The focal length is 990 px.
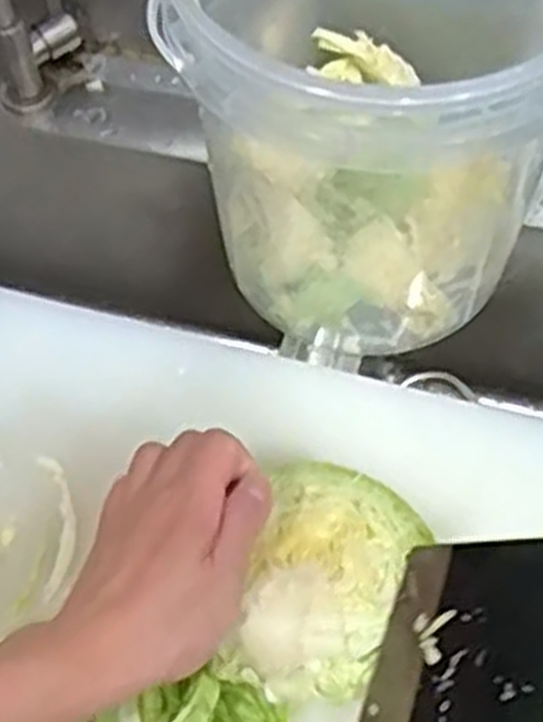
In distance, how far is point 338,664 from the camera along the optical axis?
0.428 m

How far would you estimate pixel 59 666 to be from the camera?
1.246 feet

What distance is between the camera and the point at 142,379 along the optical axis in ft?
1.947

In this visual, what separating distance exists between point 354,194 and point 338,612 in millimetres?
289

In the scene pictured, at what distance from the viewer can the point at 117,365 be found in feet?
1.962

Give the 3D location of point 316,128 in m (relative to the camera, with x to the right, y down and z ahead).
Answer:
(0.020, -0.106, 0.457)

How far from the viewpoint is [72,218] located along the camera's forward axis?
0.901 meters

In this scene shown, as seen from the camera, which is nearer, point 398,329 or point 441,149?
point 441,149

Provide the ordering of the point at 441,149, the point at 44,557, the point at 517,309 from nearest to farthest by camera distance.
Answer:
the point at 441,149 < the point at 44,557 < the point at 517,309

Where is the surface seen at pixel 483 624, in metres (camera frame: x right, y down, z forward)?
(0.082, 0.102, 0.381)

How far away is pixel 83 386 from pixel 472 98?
0.924 feet

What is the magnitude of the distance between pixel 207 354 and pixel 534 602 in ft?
0.958

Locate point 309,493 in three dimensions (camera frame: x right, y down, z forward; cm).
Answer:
(1.9, 6.8, 50.8)

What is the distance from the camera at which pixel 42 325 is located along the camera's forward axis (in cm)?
61.3

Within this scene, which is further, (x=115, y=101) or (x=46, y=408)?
(x=115, y=101)

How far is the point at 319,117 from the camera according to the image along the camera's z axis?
452 mm

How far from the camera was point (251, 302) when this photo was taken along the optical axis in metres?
0.636

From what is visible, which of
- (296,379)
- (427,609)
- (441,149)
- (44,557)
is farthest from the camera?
(296,379)

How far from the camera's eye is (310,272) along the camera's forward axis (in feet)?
2.080

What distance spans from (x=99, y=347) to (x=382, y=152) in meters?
0.228

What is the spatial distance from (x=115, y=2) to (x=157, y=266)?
25.2 cm

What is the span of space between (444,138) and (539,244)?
0.276 meters

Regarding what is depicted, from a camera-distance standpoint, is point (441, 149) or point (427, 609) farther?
point (441, 149)
